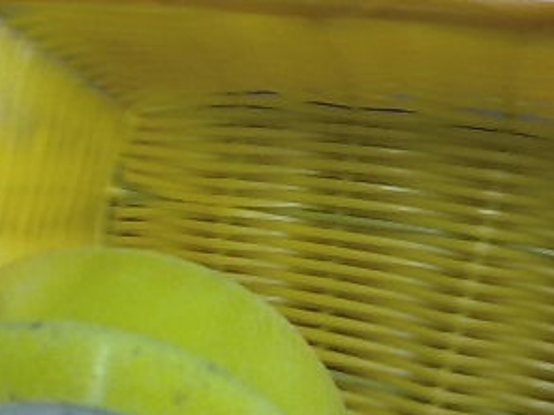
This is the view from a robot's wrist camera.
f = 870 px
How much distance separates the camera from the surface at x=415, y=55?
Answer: The surface at x=415, y=55 sits about 21.9cm away.
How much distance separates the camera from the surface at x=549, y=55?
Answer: The surface at x=549, y=55 sits about 20.6cm away.
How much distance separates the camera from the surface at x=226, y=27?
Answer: The surface at x=226, y=27 sits about 22.1cm away.
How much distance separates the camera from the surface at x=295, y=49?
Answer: The surface at x=295, y=49 sits about 22.8cm away.
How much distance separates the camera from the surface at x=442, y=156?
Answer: The surface at x=442, y=156 sits about 25.7cm away.
